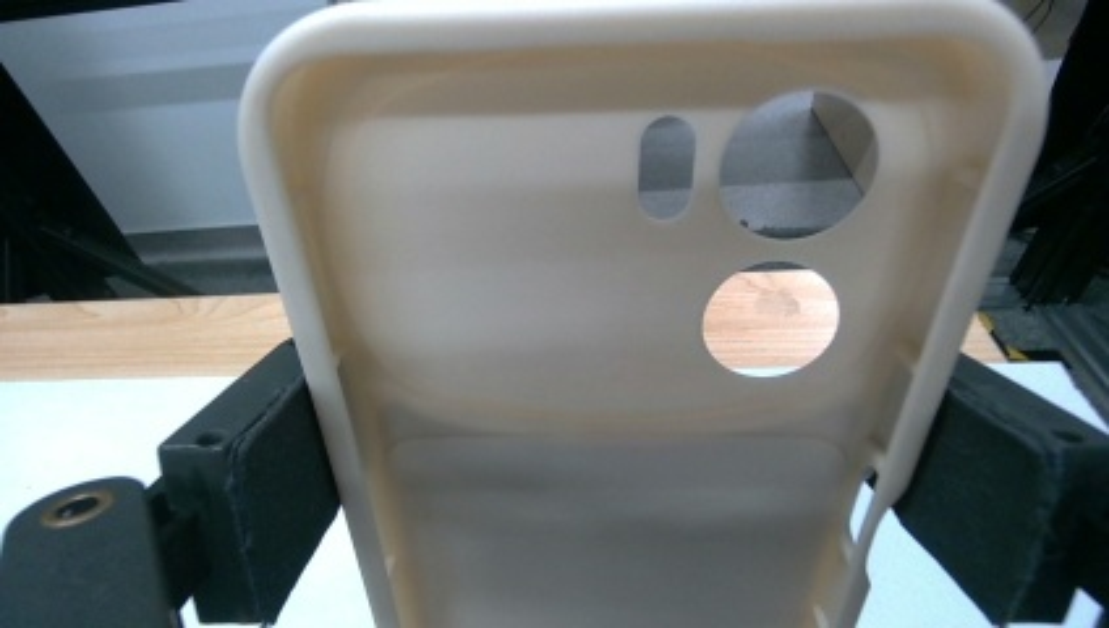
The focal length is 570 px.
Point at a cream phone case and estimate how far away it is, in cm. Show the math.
Pixel: (629, 325)
Edge pixels: (289, 314), (971, 314)
Apparent span = 971 − 289 = 682 px
Physical span ≈ 7.8 cm
Distance = focal length × physical span ÷ apparent span = 570 × 7.8 ÷ 682 = 6.5 cm
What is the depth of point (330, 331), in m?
0.072
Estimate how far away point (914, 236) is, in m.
0.066
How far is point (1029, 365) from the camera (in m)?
0.257
